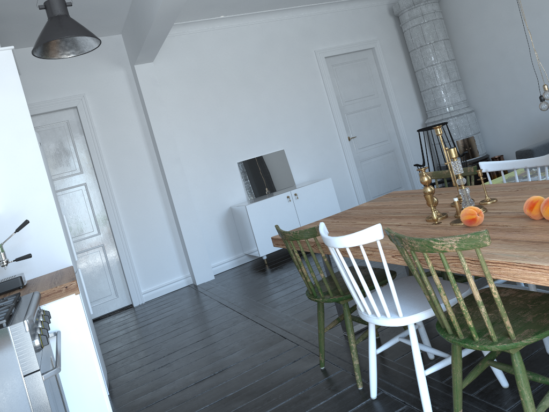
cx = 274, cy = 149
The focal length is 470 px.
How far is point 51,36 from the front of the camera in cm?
258

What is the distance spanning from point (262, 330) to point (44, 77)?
372 cm

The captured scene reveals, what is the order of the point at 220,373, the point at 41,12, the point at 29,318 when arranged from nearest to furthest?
the point at 29,318, the point at 220,373, the point at 41,12

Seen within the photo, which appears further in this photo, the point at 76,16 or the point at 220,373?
the point at 76,16

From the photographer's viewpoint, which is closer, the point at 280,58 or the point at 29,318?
the point at 29,318

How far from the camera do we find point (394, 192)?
3340 millimetres

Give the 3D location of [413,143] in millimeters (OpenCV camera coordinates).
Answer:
(2138, -95, 7282)

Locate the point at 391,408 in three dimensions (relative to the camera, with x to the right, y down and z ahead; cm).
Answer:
(51, 113, 207)

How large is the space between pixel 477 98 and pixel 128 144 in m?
5.04

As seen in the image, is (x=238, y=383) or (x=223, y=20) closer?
(x=238, y=383)

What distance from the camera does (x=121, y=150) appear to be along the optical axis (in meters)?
5.49

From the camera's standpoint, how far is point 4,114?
3044 mm

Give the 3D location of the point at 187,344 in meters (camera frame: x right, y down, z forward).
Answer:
(-0.66, 1.49, 3.60)

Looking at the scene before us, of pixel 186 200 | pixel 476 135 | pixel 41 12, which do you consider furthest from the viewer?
pixel 476 135

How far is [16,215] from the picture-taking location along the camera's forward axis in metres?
3.00

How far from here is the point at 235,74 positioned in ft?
20.4

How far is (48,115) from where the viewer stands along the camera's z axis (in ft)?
17.3

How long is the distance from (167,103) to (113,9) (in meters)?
1.32

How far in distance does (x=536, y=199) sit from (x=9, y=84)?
3067 mm

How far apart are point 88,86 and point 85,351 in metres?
3.72

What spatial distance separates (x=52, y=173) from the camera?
5.21 m

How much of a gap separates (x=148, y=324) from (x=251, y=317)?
1.21 m

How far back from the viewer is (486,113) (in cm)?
699
